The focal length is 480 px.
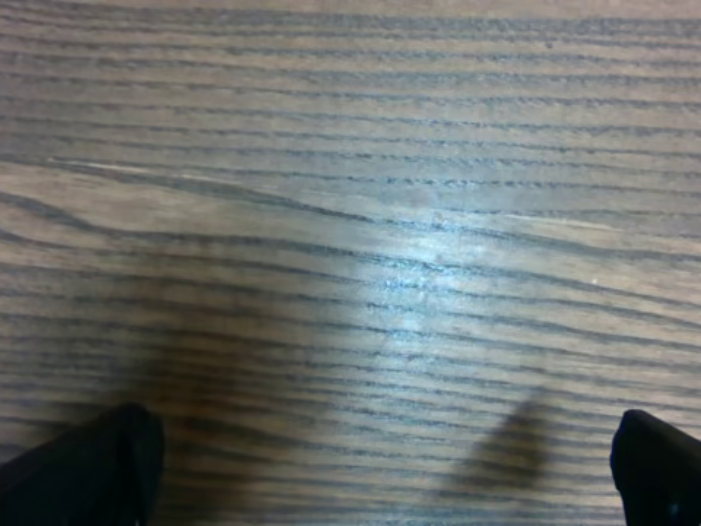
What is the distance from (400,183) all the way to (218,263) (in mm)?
49

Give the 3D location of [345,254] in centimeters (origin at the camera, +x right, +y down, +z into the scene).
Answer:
(-0.1, -0.2, 11.6)

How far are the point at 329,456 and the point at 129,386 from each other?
0.047m

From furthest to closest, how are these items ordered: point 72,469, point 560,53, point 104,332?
point 560,53, point 104,332, point 72,469

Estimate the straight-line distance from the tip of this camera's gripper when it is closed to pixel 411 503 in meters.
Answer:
0.029

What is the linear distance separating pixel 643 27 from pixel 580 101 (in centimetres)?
3.3

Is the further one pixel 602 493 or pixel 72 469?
pixel 602 493

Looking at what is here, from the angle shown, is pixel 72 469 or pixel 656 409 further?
pixel 656 409

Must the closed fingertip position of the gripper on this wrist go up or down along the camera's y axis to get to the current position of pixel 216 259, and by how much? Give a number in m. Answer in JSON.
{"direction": "up", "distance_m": 0.035}

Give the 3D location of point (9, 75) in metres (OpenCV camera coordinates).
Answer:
(-0.079, -0.043, 0.114)

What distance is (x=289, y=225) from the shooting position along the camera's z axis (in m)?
0.116

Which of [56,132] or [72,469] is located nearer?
[72,469]

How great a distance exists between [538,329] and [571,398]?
19mm

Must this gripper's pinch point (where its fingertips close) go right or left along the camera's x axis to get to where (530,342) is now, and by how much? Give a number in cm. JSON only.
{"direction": "right", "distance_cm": 4.1}

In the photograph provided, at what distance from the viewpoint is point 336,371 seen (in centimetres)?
11.3

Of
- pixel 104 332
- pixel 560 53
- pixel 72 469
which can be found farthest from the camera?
pixel 560 53

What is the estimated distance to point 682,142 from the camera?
130mm

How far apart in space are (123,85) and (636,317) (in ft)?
0.468

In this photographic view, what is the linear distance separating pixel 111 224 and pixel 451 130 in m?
0.086

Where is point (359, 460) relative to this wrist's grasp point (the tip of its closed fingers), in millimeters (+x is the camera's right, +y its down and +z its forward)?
(-3, 12, 15)

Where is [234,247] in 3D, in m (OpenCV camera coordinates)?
(-0.027, -0.004, 0.114)

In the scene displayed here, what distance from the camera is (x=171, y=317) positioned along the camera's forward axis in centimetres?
11.1

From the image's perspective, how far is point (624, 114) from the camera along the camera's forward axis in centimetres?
12.9

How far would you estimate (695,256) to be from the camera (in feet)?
0.412

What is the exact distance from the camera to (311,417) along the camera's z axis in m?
0.111

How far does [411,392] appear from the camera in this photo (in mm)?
114

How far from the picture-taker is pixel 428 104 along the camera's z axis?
0.124m
